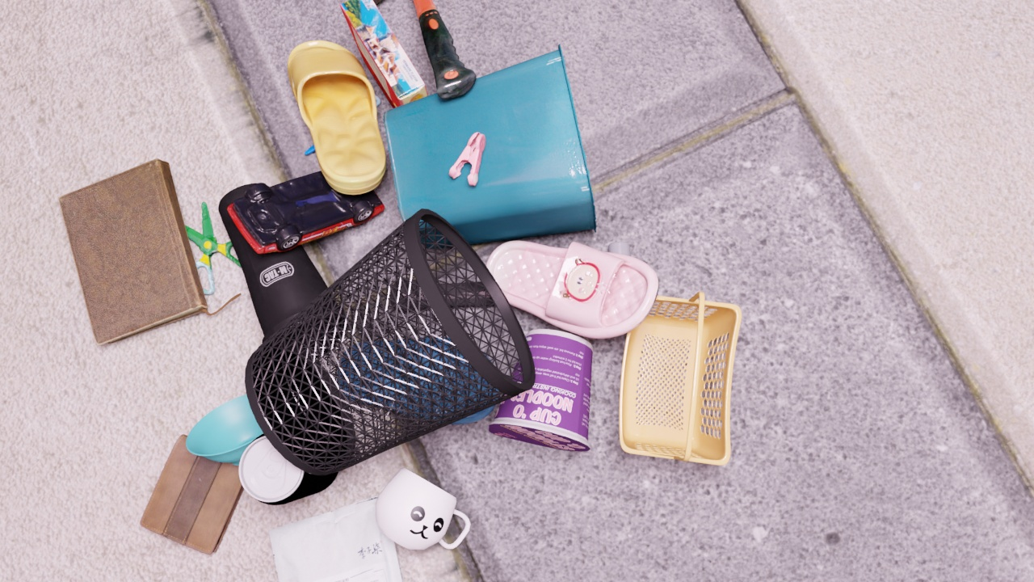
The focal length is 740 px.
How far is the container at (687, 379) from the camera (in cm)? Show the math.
Edges: (699, 291), (699, 463)
True size ≈ 19.8 cm
Apparent size = 463 - 291 = 172 px
Depth = focal length × true size / apparent size = 740 × 19.8 / 172 = 85.2 cm
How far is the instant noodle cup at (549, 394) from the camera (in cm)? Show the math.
Edges: (540, 328), (540, 445)
True size ≈ 14.1 cm
Apparent size = 445 - 328 = 117 px
Depth = focal length × true size / apparent size = 740 × 14.1 / 117 = 89.2 cm
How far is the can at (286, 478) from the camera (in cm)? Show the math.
Edges: (245, 448), (323, 490)
True size ≈ 10.2 cm
Apparent size = √((323 - 245)² + (490 - 448)²) = 89 px
Depth = focal length × true size / apparent size = 740 × 10.2 / 89 = 84.8 cm
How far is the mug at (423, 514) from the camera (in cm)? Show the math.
Edges: (380, 493), (462, 541)
True size ≈ 11.3 cm
Apparent size = √((462 - 380)² + (541 - 493)²) = 95 px
Depth = focal length × true size / apparent size = 740 × 11.3 / 95 = 88.0 cm
